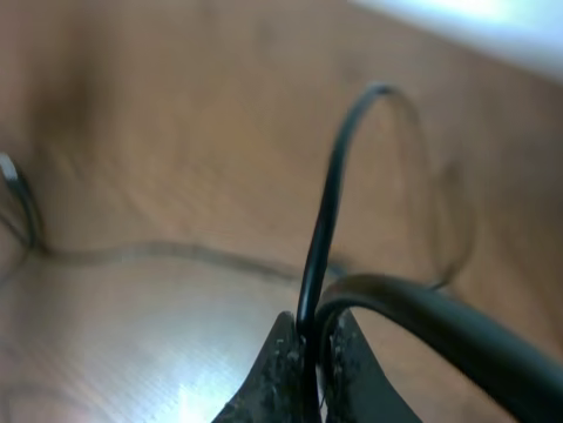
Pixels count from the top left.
direct distance the spot at <43, 21>–the spot at <142, 293> (inches):
15.2
real distance the spot at <74, 400> to the spot at <538, 284> (inches):
18.3
the spot at <398, 189> z-depth (inches):
15.1
